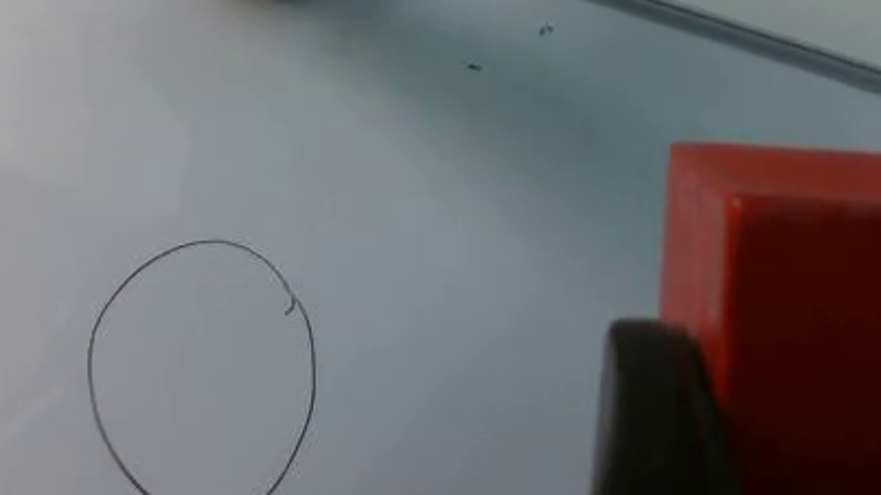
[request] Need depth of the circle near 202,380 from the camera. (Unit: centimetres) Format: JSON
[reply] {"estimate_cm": 53.1}
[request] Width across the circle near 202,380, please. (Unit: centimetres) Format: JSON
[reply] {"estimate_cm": 9.4}
